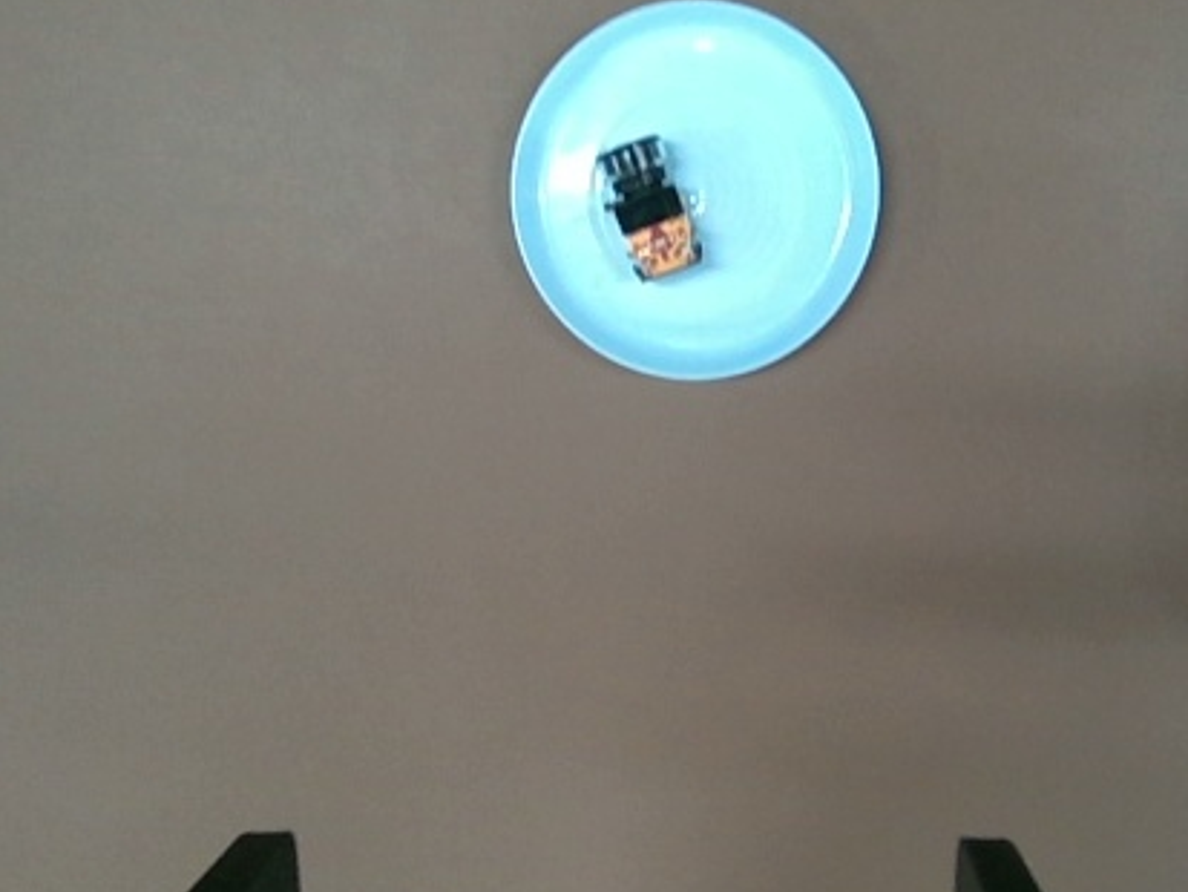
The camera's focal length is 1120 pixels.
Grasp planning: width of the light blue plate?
roughly 18.5cm

